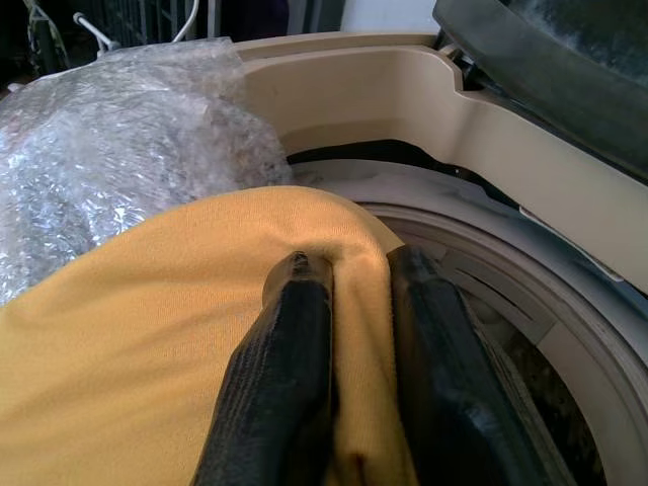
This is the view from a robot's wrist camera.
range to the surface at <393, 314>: 0.08 m
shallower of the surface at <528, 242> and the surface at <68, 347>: the surface at <68, 347>
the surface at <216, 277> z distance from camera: 0.11 m
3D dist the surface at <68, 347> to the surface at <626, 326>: 0.40 m
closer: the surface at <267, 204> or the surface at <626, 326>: the surface at <267, 204>
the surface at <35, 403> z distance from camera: 0.10 m
